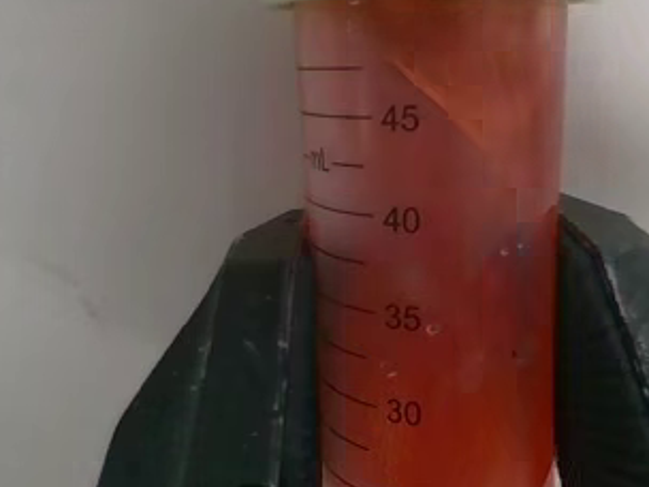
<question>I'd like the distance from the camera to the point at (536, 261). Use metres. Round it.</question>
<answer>0.08</answer>
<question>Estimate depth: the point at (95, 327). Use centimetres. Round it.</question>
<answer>11</answer>
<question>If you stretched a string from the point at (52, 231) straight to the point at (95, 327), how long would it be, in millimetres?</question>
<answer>13</answer>
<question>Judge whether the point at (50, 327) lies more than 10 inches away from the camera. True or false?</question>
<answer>false</answer>
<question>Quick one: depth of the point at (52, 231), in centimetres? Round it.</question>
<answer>11</answer>
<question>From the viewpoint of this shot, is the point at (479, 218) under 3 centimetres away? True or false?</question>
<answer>false</answer>
